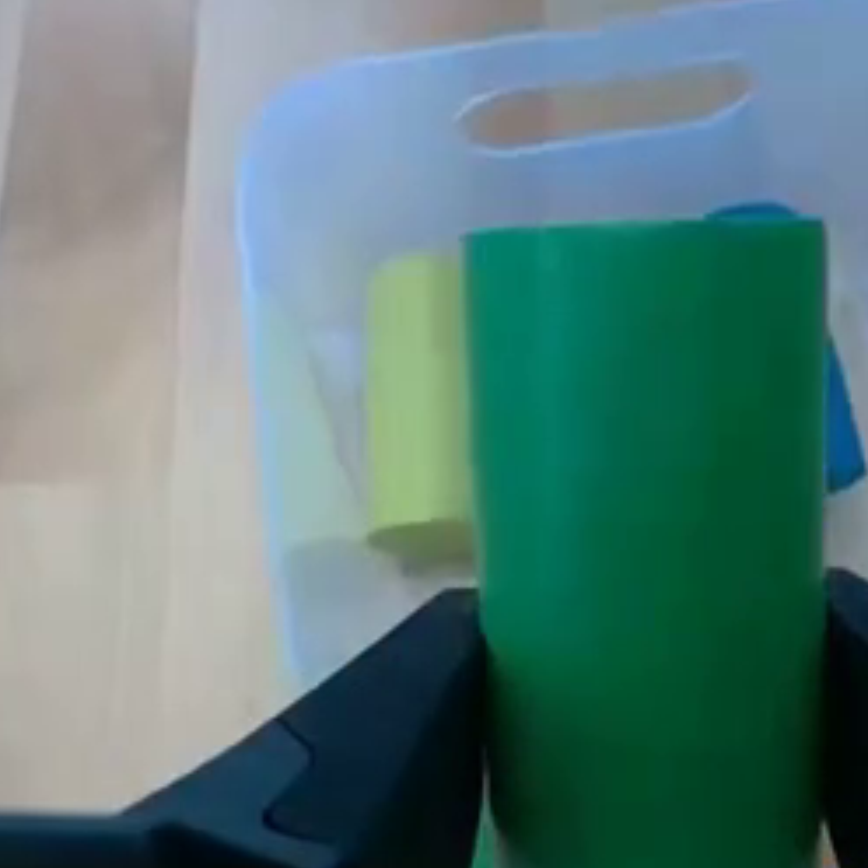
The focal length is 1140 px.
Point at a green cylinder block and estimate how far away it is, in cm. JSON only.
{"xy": [645, 320], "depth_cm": 8.1}
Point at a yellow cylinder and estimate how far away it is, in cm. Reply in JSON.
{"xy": [411, 330], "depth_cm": 23.8}
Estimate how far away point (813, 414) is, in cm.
8.7
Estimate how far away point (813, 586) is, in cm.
8.9
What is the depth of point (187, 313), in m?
0.273
